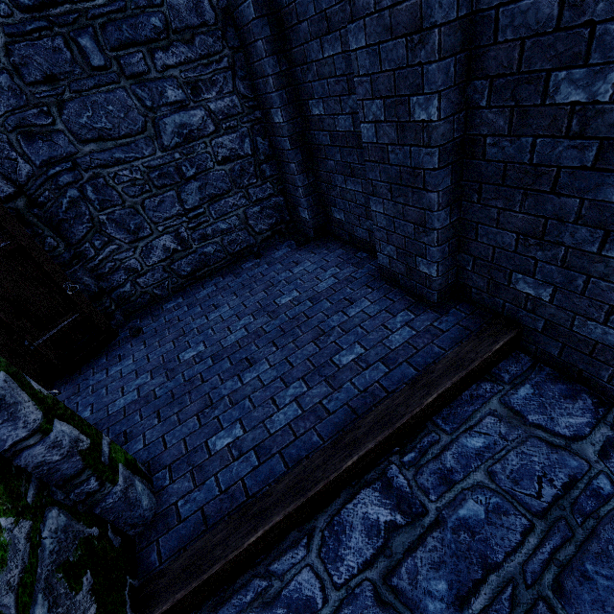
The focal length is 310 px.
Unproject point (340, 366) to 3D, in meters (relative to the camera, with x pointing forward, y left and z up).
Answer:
(3.29, -0.35, -0.63)

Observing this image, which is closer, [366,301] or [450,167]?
[450,167]

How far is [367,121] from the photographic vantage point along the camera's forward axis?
2.98 metres

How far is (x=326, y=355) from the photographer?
345cm

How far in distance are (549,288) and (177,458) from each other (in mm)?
3682

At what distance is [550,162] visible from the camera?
214cm

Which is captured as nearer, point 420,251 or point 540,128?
point 540,128

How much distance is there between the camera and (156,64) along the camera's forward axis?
3.98 m

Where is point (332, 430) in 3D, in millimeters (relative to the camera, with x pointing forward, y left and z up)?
(2756, -228, -1107)

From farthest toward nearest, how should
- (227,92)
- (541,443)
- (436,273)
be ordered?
(227,92), (436,273), (541,443)

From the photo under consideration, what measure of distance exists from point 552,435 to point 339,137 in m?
3.90

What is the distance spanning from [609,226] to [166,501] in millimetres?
3951

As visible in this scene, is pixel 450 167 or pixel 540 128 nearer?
pixel 540 128

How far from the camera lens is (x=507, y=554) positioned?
6.84 feet

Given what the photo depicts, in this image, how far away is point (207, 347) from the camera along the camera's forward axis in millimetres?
4082

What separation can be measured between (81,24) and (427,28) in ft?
12.8

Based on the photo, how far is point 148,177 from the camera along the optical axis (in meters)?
4.47

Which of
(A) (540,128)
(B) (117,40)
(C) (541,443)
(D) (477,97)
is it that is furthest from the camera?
(B) (117,40)

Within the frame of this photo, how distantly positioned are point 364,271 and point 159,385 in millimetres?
3109

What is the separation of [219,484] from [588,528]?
273 centimetres

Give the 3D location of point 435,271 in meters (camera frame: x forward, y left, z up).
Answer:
(3.26, -1.36, 0.38)

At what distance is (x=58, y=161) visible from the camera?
3.92 meters

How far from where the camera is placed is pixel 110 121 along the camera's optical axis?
4.00 m
